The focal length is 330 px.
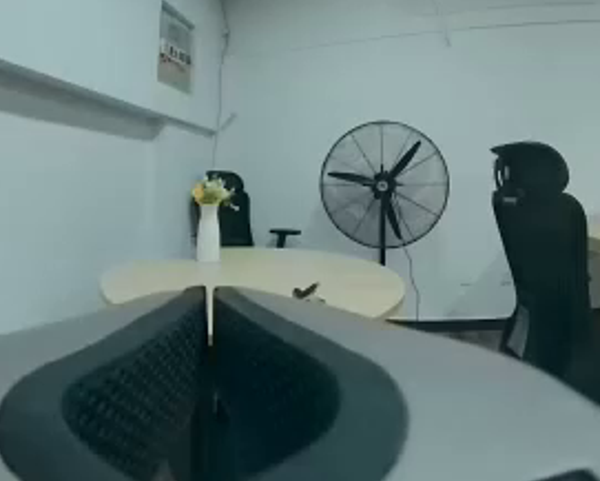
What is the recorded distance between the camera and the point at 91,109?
1.389m

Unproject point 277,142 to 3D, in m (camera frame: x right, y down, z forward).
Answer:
(-0.159, -0.759, 2.592)

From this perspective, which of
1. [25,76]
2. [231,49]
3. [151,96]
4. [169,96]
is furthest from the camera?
[231,49]

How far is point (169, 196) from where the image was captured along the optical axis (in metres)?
2.125

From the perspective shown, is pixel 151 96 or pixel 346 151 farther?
pixel 346 151

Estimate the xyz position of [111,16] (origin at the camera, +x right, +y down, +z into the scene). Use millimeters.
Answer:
(-906, -1063, 1194)

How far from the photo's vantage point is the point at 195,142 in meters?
2.363

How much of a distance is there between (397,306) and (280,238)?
164.2 cm

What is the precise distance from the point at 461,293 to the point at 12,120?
9.513 ft

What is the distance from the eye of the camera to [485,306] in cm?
250.1

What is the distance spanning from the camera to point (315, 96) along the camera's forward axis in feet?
8.156

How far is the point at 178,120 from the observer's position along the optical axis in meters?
2.007

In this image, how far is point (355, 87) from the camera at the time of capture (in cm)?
241.9

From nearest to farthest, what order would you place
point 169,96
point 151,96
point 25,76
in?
point 25,76 → point 151,96 → point 169,96

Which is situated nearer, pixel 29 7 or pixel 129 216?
pixel 29 7

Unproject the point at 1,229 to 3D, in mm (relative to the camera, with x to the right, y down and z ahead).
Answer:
(-1158, 50, 1024)

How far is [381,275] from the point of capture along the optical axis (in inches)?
49.82

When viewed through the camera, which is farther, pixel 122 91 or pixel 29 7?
pixel 122 91

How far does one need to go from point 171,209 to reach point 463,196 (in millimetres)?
2052

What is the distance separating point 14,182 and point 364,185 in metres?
1.963

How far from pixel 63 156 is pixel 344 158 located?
169.1cm

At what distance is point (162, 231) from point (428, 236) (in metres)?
1.846

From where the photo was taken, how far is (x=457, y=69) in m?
2.268
